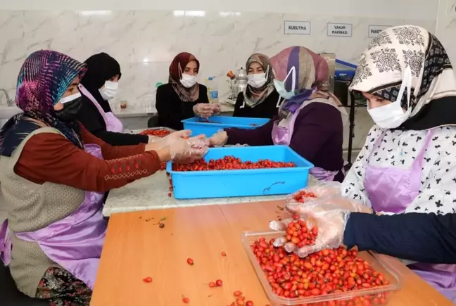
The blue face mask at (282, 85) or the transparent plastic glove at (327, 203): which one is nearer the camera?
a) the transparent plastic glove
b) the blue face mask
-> a
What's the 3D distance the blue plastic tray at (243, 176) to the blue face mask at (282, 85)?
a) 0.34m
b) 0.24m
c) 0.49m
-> c
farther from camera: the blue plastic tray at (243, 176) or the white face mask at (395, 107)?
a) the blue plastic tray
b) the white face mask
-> a
